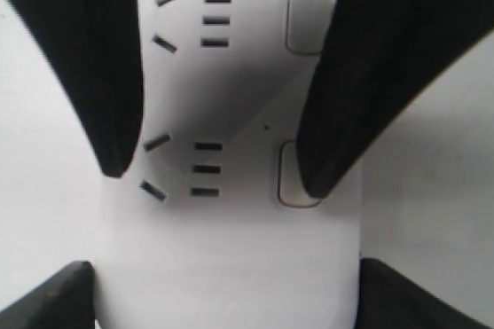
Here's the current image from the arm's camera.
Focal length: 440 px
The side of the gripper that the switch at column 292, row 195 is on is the right.
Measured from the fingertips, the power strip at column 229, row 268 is 0.016 m away.
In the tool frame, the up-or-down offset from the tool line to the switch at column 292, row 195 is 0.032 m up.
